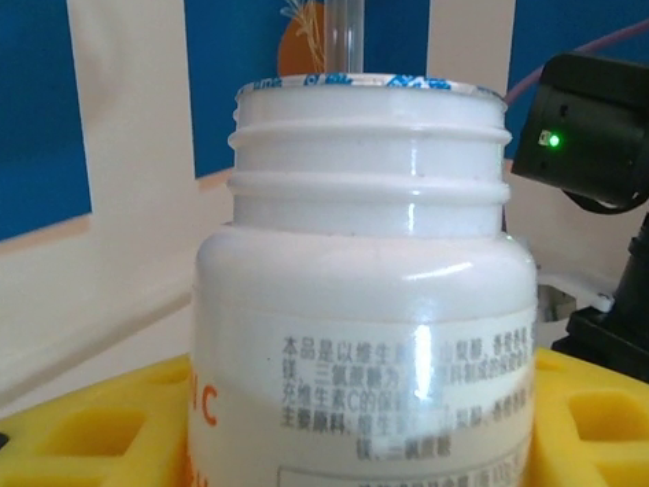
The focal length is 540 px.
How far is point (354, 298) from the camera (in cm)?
5.1
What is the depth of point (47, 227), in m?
0.455
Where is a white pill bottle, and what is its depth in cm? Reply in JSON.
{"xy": [367, 294], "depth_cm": 5.1}
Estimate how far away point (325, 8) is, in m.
0.751
